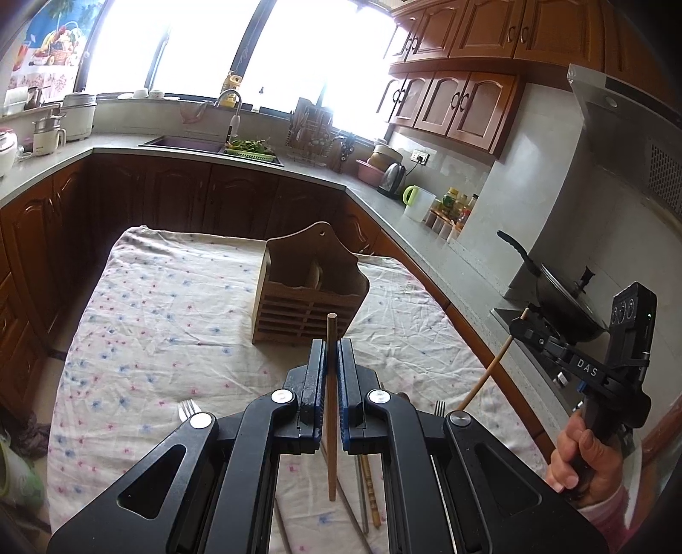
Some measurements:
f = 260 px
Input: nearer the camera? the dish rack near <311, 137> or the floral cloth near <171, 307>
Output: The floral cloth
Input: Next, the distance between the wooden utensil holder near <309, 290> and the dish rack near <311, 137>.
Output: About 147cm
Input: The kettle near <392, 179> — depth?
Output: About 149cm
Input: What's the depth of the jug near <418, 200> in this frame?
Output: About 121cm
Input: Let's figure out how wide the wooden utensil holder near <309, 290> is.
Output: About 16cm
Input: How far does the camera sit from the wooden utensil holder near <309, 290>?
Output: About 35cm
